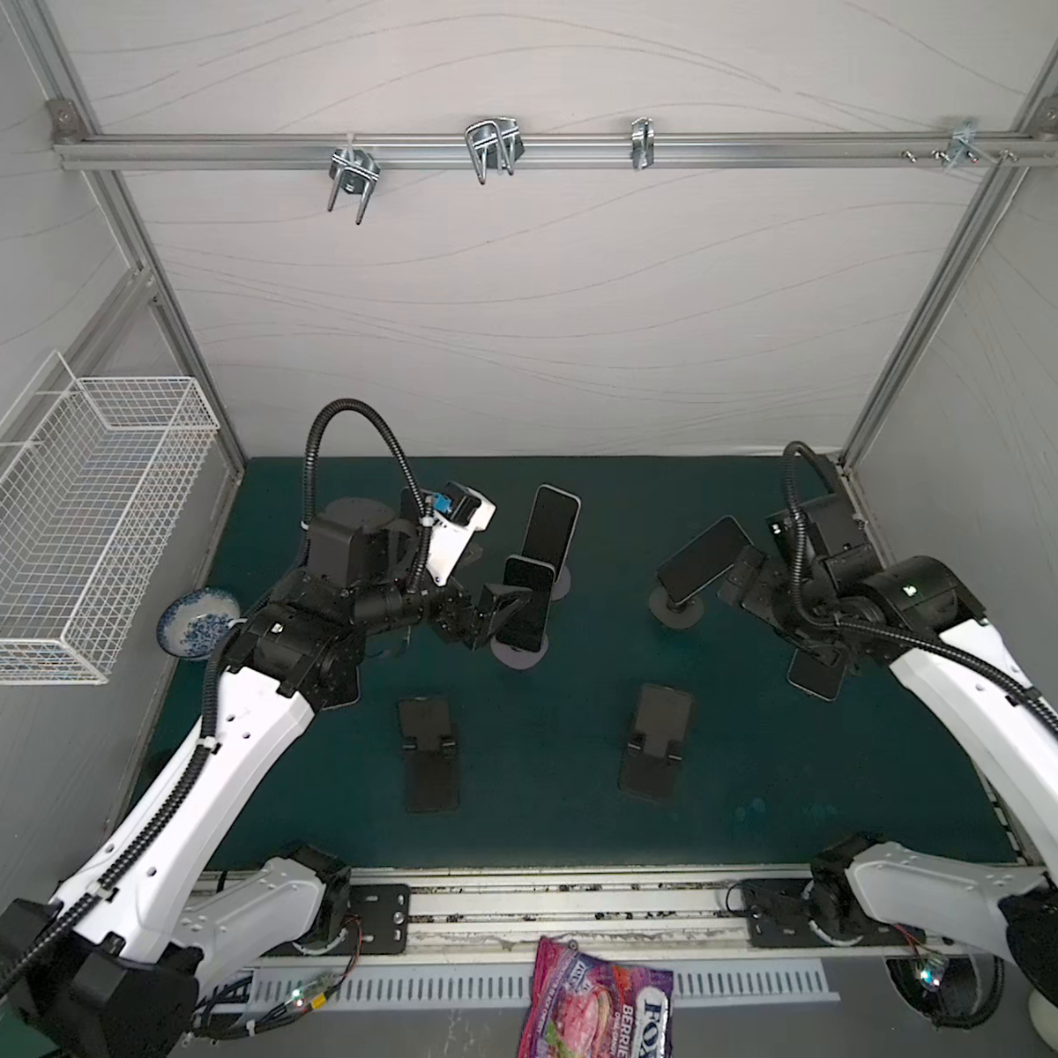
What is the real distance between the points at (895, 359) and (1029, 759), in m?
0.849
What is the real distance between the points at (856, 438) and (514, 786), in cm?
89.9
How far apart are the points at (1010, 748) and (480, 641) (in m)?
0.428
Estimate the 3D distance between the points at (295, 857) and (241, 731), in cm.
28.5
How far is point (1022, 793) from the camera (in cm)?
43.5
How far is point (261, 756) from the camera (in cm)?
46.0
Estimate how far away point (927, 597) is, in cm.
48.7
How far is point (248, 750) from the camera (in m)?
0.448
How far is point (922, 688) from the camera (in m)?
0.481
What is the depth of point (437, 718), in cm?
81.4
